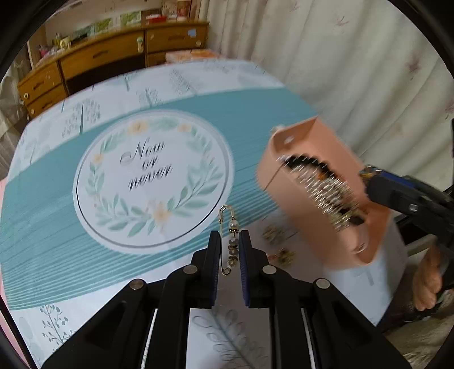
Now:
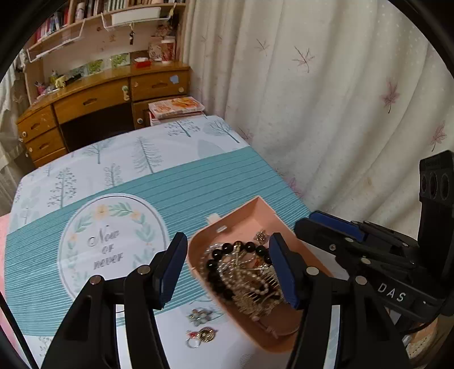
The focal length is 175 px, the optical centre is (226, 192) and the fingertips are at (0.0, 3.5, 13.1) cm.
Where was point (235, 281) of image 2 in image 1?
[312, 190]
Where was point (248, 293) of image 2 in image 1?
[326, 202]
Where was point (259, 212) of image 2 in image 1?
[314, 133]
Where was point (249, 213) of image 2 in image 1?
[305, 134]
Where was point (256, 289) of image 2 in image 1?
[329, 199]
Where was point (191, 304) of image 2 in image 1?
[265, 220]
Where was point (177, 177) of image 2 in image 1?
[224, 99]
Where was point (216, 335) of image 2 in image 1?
[295, 256]
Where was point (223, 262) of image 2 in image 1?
[297, 172]
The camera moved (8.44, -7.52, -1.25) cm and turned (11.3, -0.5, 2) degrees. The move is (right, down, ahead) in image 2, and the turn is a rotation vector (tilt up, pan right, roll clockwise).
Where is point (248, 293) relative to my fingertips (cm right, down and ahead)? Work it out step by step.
Match in image 1: (326, 202)
Lens distortion: too large to triangulate
Depth by eye: about 17.0 cm
Right of the camera: about 2.4 cm
Down from the camera: about 11.3 cm
Offset = (right, down, depth) - fingertips = (2.4, 11.3, 17.0) - (0.0, 3.5, 13.1) = (2.4, 7.8, 3.9) cm
Between the fingers? no
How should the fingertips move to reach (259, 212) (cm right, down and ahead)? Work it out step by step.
Match in image 1: (314, 133)
Lens distortion: too large to triangulate
Depth by eye: about 25.1 cm
Right of the camera = (x - centre x) * depth / focal length = (259 - 226) * 25.1 / 175 = 4.7 cm
Down from the camera = (y - centre y) * depth / focal length = (212 - 192) * 25.1 / 175 = 2.9 cm
Offset = (right, down, depth) - fingertips = (4.7, 2.9, 25.1) - (0.0, 3.5, 13.1) = (4.7, -0.6, 12.0) cm
Between the fingers? no
